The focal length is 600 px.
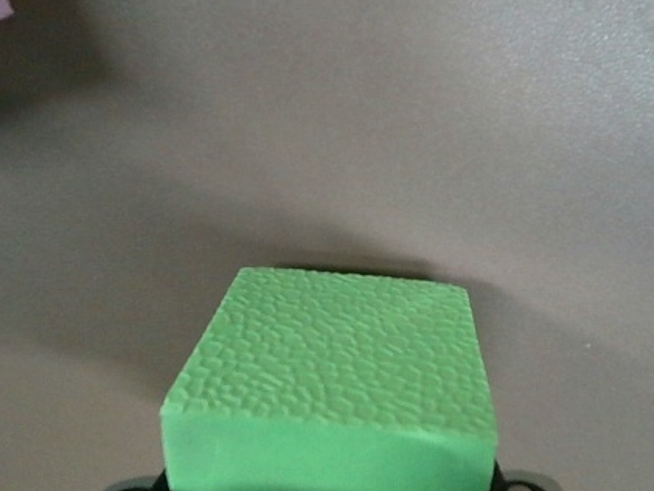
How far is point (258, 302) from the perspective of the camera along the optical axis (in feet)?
0.485

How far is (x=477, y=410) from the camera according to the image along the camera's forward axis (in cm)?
11.4

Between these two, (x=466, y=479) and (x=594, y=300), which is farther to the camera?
(x=594, y=300)

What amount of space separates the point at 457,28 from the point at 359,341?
82mm

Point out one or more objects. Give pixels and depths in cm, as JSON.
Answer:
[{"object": "green block", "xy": [330, 446], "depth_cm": 10.9}]

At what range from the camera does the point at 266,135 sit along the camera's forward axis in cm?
16.5

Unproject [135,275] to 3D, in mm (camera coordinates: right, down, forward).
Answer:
(-57, 9, 187)

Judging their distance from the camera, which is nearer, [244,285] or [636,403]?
[244,285]

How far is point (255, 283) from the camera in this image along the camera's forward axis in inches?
6.22

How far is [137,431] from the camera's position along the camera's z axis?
210 mm

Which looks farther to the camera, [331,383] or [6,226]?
[6,226]

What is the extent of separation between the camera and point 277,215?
174 millimetres

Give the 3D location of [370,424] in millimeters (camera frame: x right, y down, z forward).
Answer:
(8, 32, 109)

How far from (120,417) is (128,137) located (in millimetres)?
96

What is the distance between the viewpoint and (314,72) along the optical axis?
15.7cm

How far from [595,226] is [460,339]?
0.058m

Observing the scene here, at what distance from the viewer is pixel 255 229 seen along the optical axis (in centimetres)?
17.6

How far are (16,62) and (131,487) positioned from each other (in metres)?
0.114
